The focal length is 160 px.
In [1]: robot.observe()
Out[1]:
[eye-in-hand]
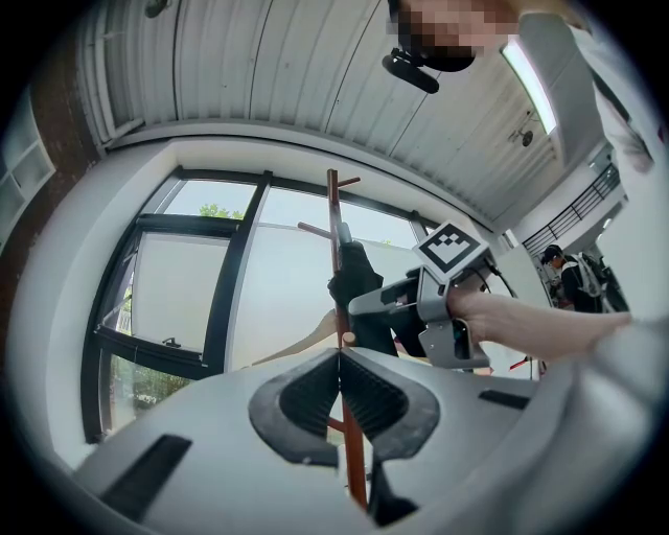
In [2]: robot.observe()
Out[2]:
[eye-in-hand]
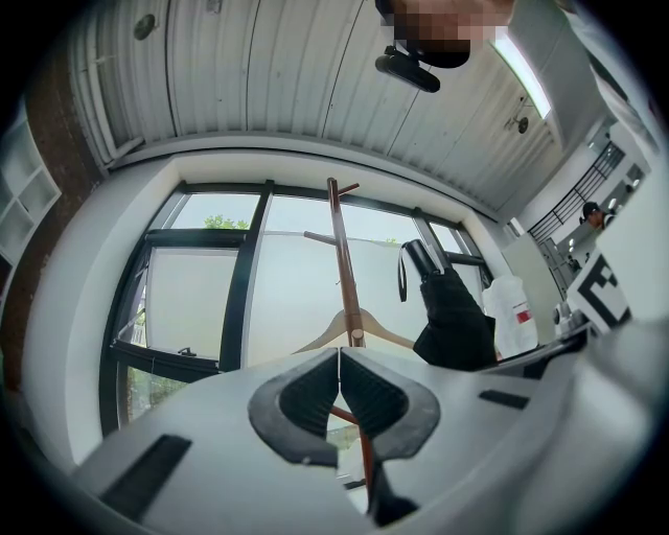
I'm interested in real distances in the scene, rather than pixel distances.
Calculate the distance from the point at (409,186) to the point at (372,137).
24.9 inches
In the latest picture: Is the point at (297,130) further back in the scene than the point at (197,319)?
Yes
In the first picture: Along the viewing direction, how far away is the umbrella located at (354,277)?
10.2 inches
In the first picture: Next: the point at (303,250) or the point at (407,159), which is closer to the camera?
The point at (303,250)
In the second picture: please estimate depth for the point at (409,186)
58.6 inches
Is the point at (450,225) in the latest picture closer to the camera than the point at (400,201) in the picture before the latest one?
No
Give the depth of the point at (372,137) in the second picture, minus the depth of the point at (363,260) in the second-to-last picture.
39.7 inches
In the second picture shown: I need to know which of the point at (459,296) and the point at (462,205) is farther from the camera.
The point at (462,205)
